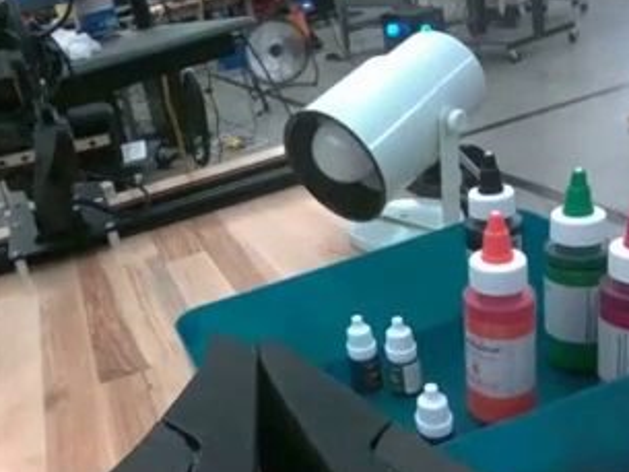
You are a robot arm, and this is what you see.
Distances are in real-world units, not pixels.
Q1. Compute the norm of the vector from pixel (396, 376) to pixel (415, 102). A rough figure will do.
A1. 244 mm

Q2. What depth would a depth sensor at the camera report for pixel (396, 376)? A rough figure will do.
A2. 422 mm

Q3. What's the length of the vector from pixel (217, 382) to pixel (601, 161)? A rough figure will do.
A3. 3360 mm

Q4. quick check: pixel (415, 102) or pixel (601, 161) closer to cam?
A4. pixel (415, 102)

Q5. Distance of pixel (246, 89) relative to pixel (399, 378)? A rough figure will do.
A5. 3789 mm

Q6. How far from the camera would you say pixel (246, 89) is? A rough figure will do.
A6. 4054 mm

